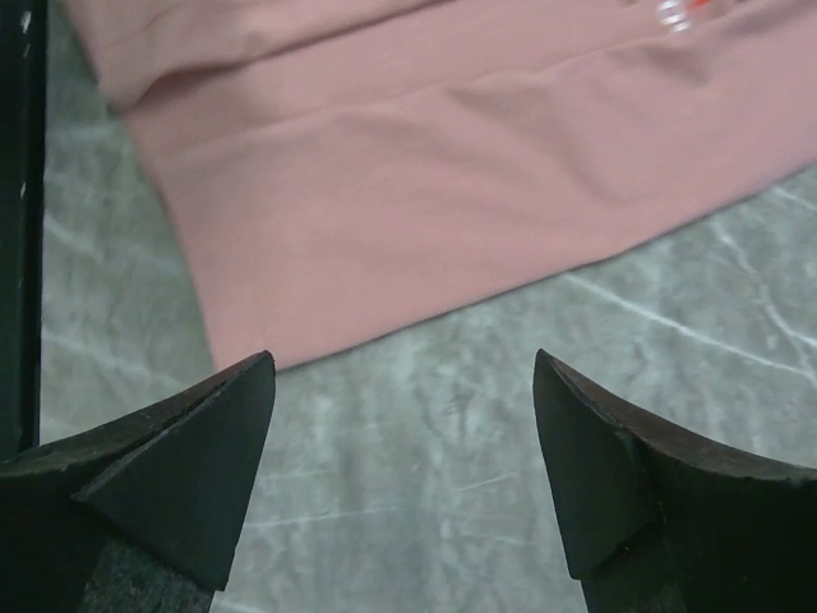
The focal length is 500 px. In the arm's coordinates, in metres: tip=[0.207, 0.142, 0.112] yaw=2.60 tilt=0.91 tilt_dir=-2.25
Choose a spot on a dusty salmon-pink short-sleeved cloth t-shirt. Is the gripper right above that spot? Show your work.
Dusty salmon-pink short-sleeved cloth t-shirt: pixel (370, 166)
Going straight down, the gripper lands at: (374, 345)
Error right in the image ~ -0.002 m
Error up in the image ~ 0.091 m
Image right, in the arm's axes = (cos(yaw), sin(yaw)) = (cos(2.60), sin(2.60)) = (-0.857, 0.516)
Image up, in the arm's axes = (-sin(yaw), cos(yaw)) = (-0.516, -0.857)
Move = error right * image right + error up * image up = -0.002 * (-0.857, 0.516) + 0.091 * (-0.516, -0.857) = (-0.045, -0.079) m
Target = tip + move = (0.207, 0.142) + (-0.045, -0.079) = (0.162, 0.063) m
Distance to move = sqrt((-0.045)**2 + (-0.079)**2) = 0.091 m
Lined up (within 0.02 m)? 0.091 >= 0.02, so no
